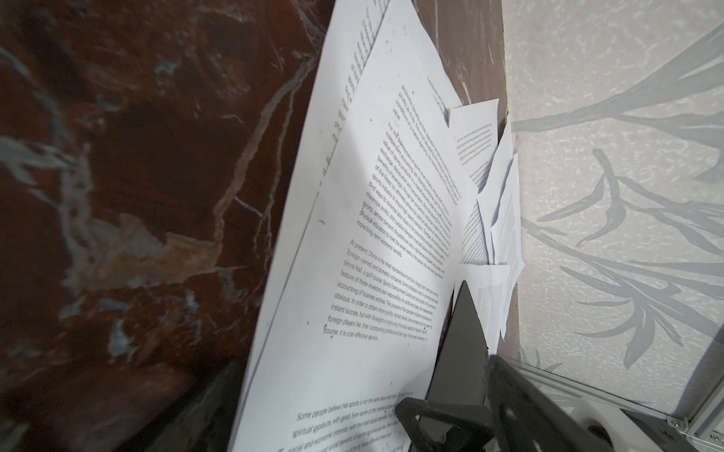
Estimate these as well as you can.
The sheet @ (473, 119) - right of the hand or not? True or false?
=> True
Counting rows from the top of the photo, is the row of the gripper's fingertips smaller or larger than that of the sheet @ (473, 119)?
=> Larger
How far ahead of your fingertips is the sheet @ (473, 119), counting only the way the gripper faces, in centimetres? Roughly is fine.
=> 25 centimetres
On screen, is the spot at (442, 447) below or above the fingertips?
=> Below
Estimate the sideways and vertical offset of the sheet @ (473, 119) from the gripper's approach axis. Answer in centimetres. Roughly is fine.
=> 13 centimetres to the right / 6 centimetres up
